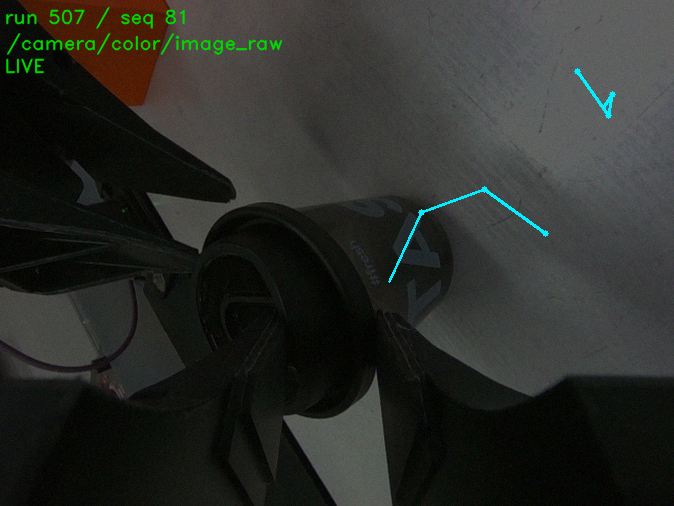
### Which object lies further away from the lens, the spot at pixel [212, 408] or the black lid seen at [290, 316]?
black lid seen at [290, 316]

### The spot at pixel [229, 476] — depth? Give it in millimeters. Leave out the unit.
67

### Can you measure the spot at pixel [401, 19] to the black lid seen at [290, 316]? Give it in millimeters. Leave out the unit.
152

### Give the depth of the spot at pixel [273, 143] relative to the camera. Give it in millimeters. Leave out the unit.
285

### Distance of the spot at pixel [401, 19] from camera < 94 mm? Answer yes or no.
no

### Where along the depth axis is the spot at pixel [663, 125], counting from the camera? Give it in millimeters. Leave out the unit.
139

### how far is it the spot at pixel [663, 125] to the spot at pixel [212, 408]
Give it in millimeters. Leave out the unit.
165

